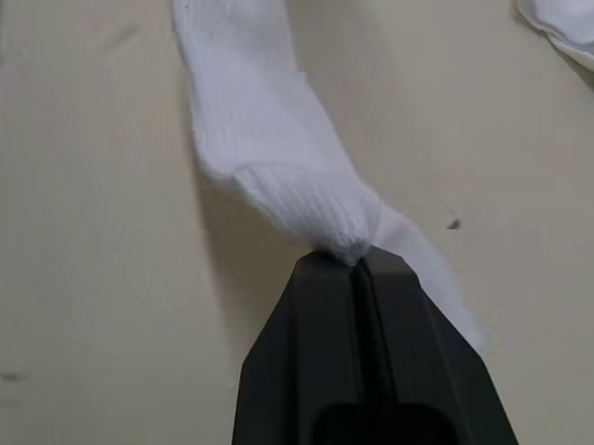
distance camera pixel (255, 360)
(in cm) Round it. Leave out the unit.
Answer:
7
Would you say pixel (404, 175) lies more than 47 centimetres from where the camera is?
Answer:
No.
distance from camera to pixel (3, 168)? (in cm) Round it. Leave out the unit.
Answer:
17
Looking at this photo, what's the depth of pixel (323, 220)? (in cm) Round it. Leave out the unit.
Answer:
9
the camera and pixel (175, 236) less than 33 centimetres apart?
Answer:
Yes.
